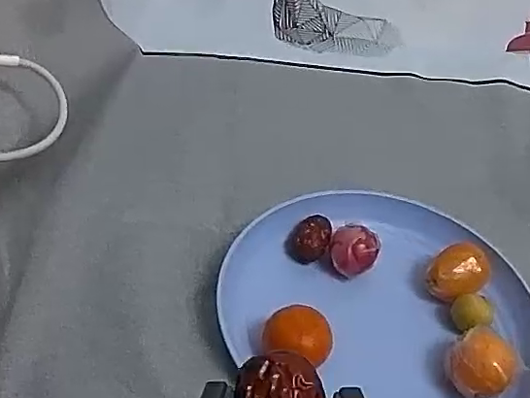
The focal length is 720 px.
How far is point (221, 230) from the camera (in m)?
0.47
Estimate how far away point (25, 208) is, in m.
0.38
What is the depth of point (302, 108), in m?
0.59
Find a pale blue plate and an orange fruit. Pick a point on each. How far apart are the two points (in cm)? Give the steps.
Pale blue plate: at (395, 334), depth: about 43.6 cm
Orange fruit: at (298, 330), depth: about 39.1 cm
Offset across the image: about 6.1 cm
Depth offset = 43.6 - 39.1 = 4.5 cm
Distance = sqrt(offset across the image^2 + depth offset^2) = sqrt(6.1^2 + 4.5^2) = 7.6 cm
